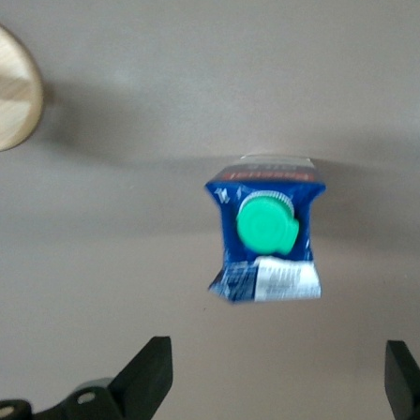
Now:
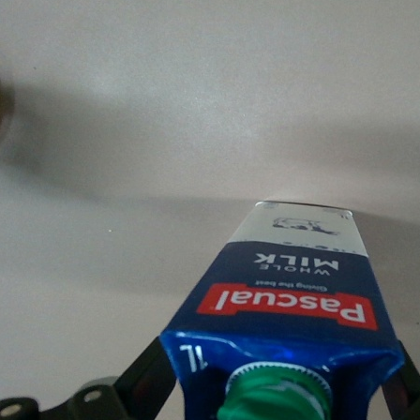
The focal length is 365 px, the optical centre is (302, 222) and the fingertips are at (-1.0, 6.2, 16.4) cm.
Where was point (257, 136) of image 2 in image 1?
[238, 108]
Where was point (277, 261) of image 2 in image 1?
[259, 167]
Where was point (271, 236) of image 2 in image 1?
[254, 164]
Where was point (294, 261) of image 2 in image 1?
[270, 167]
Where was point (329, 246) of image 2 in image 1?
[291, 163]
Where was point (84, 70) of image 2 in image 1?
[107, 67]
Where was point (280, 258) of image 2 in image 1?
[261, 166]
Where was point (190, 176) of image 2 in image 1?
[190, 141]
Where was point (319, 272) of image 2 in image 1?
[284, 169]
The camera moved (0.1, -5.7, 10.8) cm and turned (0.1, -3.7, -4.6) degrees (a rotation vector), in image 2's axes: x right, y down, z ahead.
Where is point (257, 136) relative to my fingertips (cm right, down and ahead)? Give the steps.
In image 1: (238, 108)
Lens distortion: small
Without the rotation = (238, 108) rotated by (-0.1, 3.7, 4.6) degrees = (271, 106)
Parallax in y = 106 - 136 = -30 px
Pixels from centre = 106 - 222 = -116 px
Depth = (focal length * move down - pixels from centre * move ahead) / parallax = (365 * (-5.7) - (-116) * 10.8) / (-30) = (-2080.5 - (-1252.8)) / (-30) = -827.7 / (-30) = 27.6 cm
Right of the camera = (x - centre x) * depth / focal length = (257 - 302) * 27.6 / 365 = -3.4 cm
Down from the camera = (y - centre y) * depth / focal length = (136 - 222) * 27.6 / 365 = -6.5 cm
From the fingertips = (right, down, depth) - fingertips = (-3.4, -6.5, 27.6) - (-1.0, 6.2, 16.4) = (-2.4, -12.7, 11.2) cm
Between the fingers? no
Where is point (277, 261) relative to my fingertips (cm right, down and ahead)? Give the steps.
In image 1: (259, 167)
Lens distortion: small
Without the rotation = (259, 167) rotated by (-0.1, 3.7, 4.6) degrees = (287, 166)
Parallax in y = 166 - 261 = -95 px
Pixels from centre = 166 - 222 = -56 px
Depth = (focal length * move down - pixels from centre * move ahead) / parallax = (365 * (-5.7) - (-56) * 10.8) / (-95) = (-2080.5 - (-604.8)) / (-95) = -1475.7 / (-95) = 15.5 cm
Right of the camera = (x - centre x) * depth / focal length = (277 - 302) * 15.5 / 365 = -1.1 cm
Down from the camera = (y - centre y) * depth / focal length = (261 - 222) * 15.5 / 365 = 1.7 cm
From the fingertips = (right, down, depth) - fingertips = (-1.1, 1.7, 15.5) - (-1.0, 6.2, 16.4) = (-0.1, -4.5, -0.9) cm
Between the fingers? no
